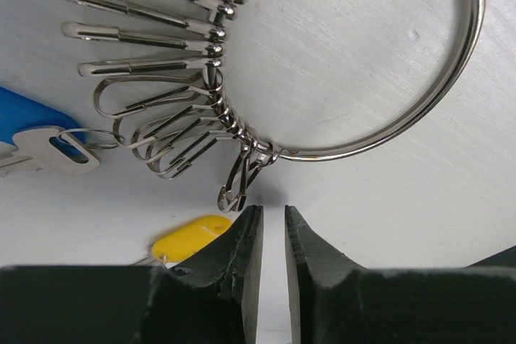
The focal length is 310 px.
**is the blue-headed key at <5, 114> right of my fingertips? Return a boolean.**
false

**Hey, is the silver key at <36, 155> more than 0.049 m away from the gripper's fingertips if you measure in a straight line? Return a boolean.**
true

